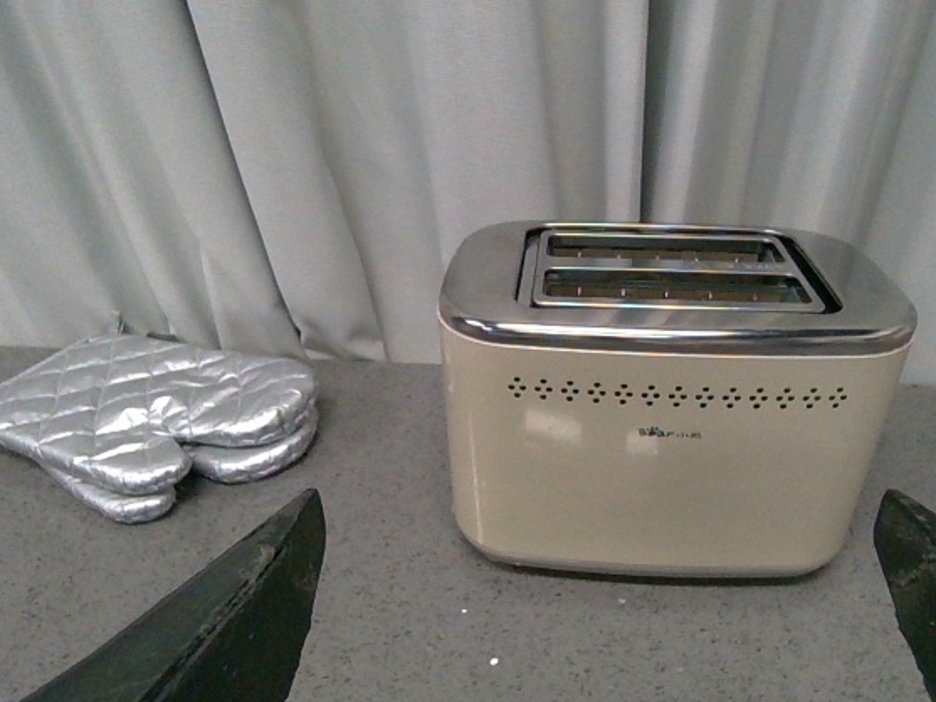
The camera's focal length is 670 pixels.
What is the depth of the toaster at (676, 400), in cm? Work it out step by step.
True size ≈ 23.1 cm
Edges: (446, 392), (888, 409)
Size in pixels = √((888 − 446)² + (409 − 392)²) = 442 px
Depth = focal length × true size / size in pixels = 670 × 23.1 / 442 = 35.0 cm
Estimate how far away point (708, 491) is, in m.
0.364
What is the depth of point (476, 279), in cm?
36.9
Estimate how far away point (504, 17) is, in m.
0.473
